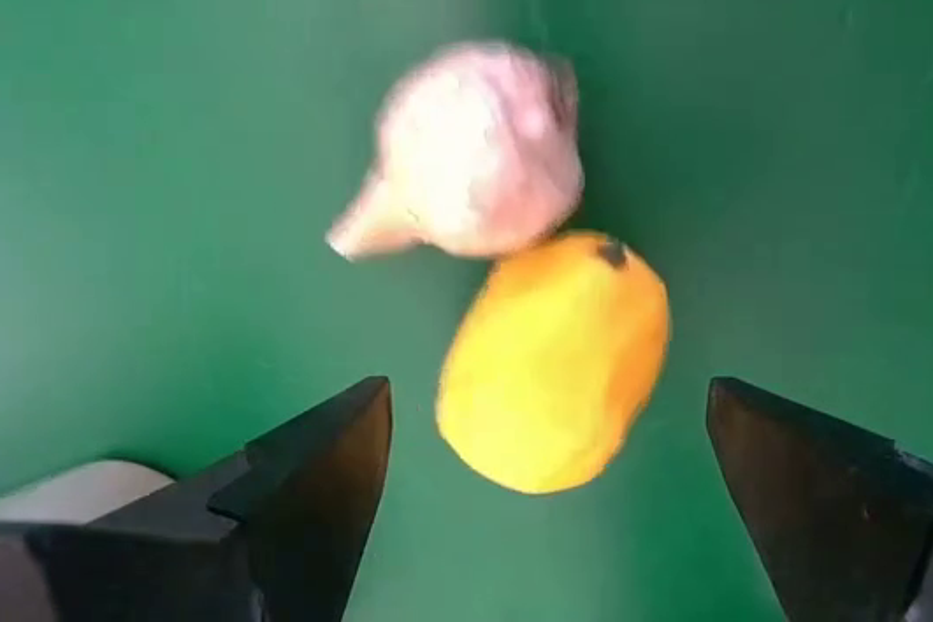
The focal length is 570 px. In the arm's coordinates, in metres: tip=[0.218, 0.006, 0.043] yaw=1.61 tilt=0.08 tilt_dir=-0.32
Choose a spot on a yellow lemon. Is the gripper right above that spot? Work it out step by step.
Yellow lemon: pixel (554, 362)
Spot straight below the gripper: (556, 390)
Offset right in the image ≈ -0.001 m
Offset up in the image ≈ 0.005 m
Image right, in the arm's axes = (cos(yaw), sin(yaw)) = (cos(1.61), sin(1.61)) = (-0.039, 0.999)
Image up, in the arm's axes = (-sin(yaw), cos(yaw)) = (-0.999, -0.039)
Move = offset right * image right + offset up * image up = -0.001 * (-0.039, 0.999) + 0.005 * (-0.999, -0.039) = (-0.005, -0.001) m
New position = tip + move = (0.218, 0.006) + (-0.005, -0.001) = (0.213, 0.005) m
Length of the move = sqrt((-0.005)^2 + (-0.001)^2) = 0.005 m
Lined up (within 0.02 m)? 0.005 < 0.02, so yes
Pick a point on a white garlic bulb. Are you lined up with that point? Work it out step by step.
White garlic bulb: pixel (466, 157)
Spot straight below the gripper: (556, 390)
Offset right in the image ≈ -0.017 m
Offset up in the image ≈ 0.045 m
Image right, in the arm's axes = (cos(yaw), sin(yaw)) = (cos(1.61), sin(1.61)) = (-0.039, 0.999)
Image up, in the arm's axes = (-sin(yaw), cos(yaw)) = (-0.999, -0.039)
Move = offset right * image right + offset up * image up = -0.017 * (-0.039, 0.999) + 0.045 * (-0.999, -0.039) = (-0.044, -0.019) m
New position = tip + move = (0.218, 0.006) + (-0.044, -0.019) = (0.174, -0.013) m
Length of the move = sqrt((-0.044)^2 + (-0.019)^2) = 0.048 m
Lined up (within 0.02 m)? 0.048 >= 0.02, so no
